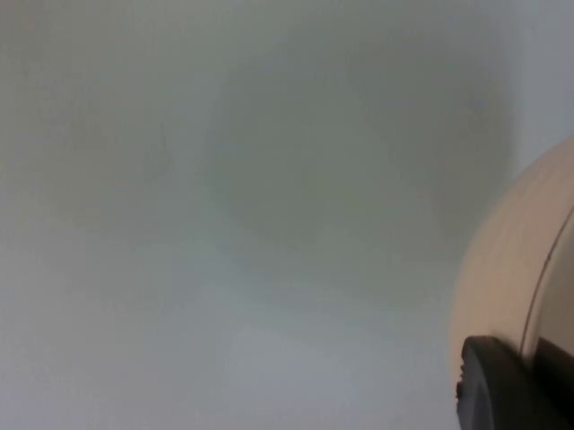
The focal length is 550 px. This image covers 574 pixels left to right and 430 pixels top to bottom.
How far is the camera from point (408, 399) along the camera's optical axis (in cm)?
27.4

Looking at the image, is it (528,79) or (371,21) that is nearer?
(371,21)

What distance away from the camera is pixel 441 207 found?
267mm

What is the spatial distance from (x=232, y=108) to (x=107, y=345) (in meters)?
0.112

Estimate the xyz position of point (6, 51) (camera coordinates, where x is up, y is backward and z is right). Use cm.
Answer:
(6.5, -20.7, -10.6)

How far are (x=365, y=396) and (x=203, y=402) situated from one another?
0.257ft

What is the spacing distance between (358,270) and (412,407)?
0.077 meters

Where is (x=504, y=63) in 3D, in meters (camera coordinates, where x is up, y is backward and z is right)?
(0.078, -0.266, 0.103)

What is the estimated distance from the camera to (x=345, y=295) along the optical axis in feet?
0.847

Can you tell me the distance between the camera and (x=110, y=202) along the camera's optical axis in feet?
0.735

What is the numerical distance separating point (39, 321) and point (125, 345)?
0.114 feet

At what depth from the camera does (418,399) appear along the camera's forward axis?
0.276 m

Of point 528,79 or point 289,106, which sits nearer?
point 289,106

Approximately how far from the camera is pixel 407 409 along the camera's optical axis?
27.5 cm

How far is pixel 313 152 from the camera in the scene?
242 millimetres

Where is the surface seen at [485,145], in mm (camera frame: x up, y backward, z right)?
(39, -269, 95)

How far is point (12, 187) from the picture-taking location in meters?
0.213

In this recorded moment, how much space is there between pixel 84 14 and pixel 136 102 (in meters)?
0.037

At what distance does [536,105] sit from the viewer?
0.899ft
